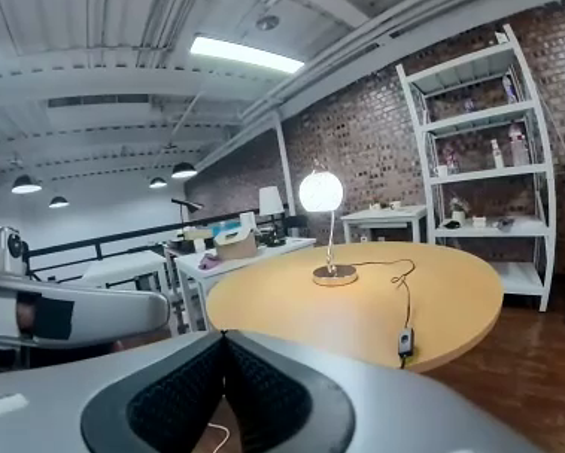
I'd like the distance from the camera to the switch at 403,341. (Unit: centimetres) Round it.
~38 cm
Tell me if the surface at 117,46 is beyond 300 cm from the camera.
nope
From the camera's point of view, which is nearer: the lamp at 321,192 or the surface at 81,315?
the surface at 81,315
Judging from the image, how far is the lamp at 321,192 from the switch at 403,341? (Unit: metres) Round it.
~0.43 m
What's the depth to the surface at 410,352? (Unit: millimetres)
~355 mm
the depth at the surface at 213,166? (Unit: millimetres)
~5446 mm
